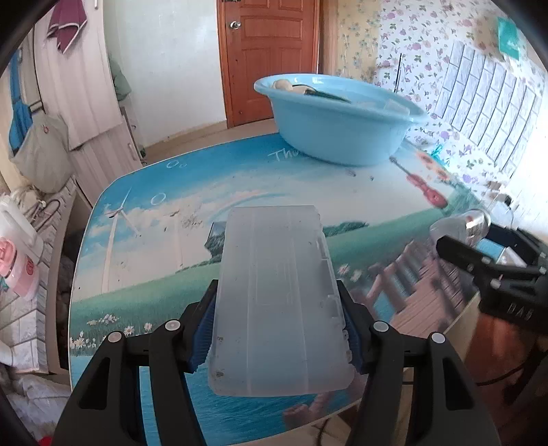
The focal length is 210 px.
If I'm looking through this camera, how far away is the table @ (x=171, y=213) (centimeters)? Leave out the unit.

20.5

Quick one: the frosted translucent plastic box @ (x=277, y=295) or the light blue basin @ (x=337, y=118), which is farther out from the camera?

light blue basin

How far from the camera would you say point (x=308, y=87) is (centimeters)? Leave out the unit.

24.2

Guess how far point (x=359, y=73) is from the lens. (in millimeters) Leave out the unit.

1219

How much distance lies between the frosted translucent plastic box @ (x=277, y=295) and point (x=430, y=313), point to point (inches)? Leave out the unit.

5.2

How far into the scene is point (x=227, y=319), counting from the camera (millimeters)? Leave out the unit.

91

